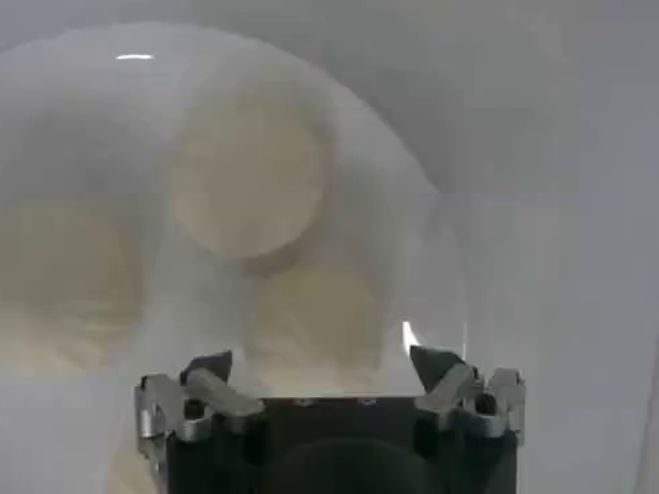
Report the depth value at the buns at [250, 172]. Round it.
Looks like 23 centimeters.
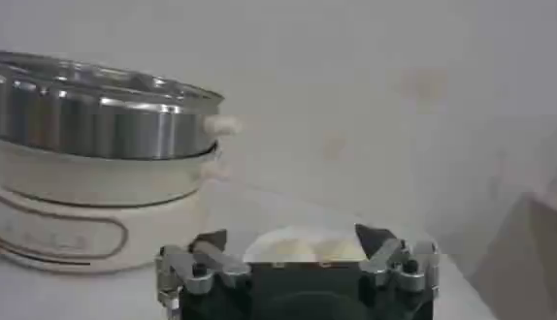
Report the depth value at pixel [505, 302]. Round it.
Looks like 77 centimeters.
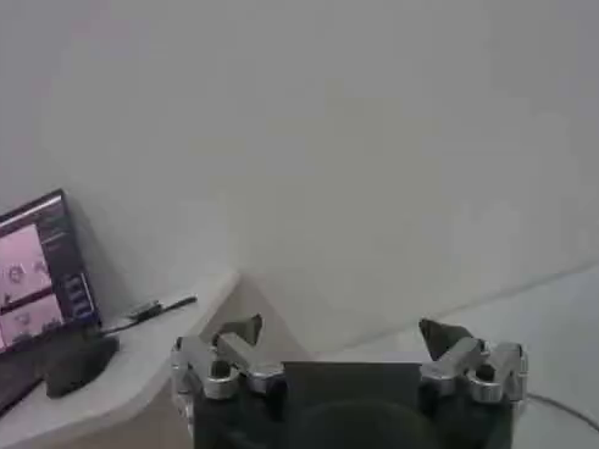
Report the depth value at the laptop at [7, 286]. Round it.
Looks like 74 centimeters.
